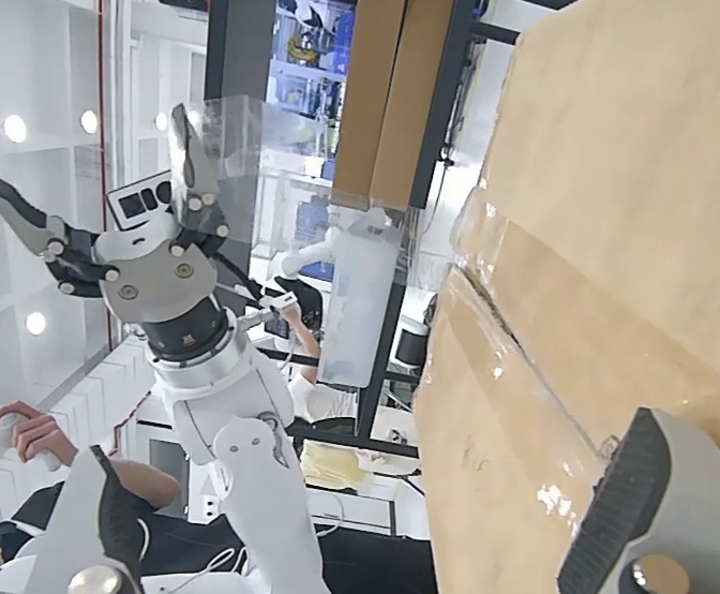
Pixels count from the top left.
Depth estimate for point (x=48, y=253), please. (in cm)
~32.8 centimetres
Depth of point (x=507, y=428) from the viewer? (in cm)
~19.1 centimetres
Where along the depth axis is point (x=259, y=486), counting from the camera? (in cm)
~44.9 centimetres
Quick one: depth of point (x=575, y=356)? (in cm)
~14.9 centimetres
